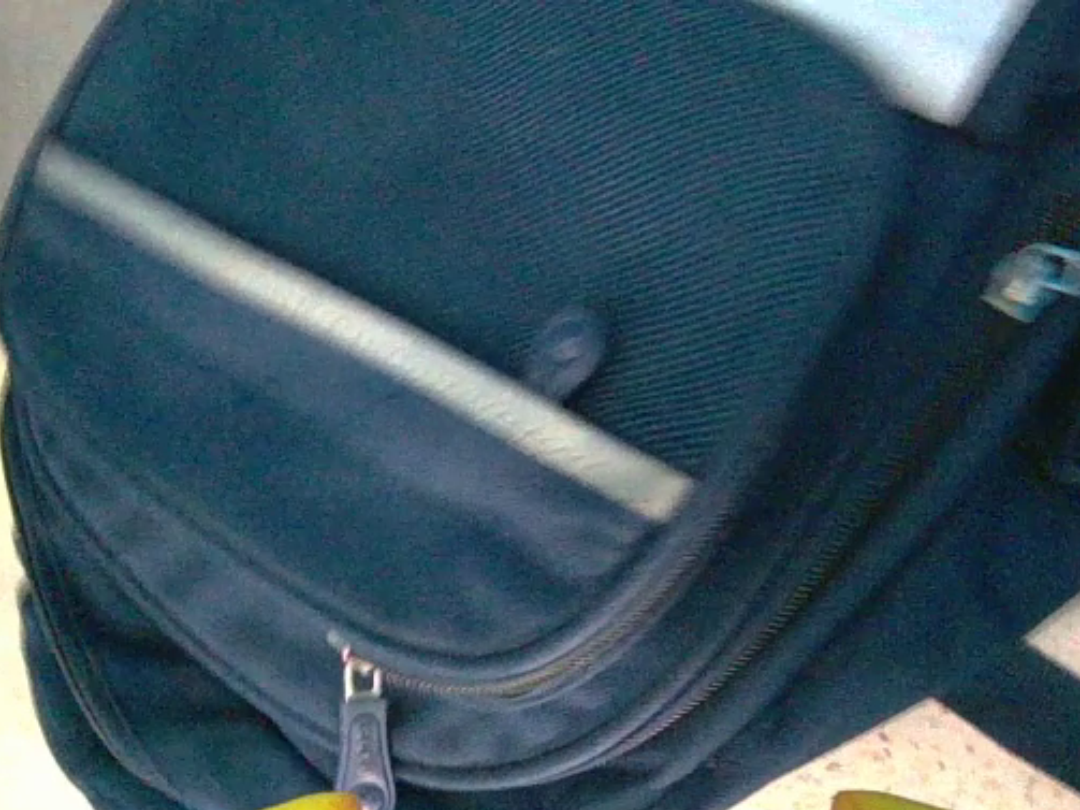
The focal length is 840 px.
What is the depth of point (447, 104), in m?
0.194
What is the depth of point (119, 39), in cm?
24.8
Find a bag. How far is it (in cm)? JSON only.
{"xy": [548, 409], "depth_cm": 16.4}
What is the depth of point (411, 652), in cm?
16.8
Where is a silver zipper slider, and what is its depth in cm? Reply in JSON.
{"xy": [1040, 273], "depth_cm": 16.4}
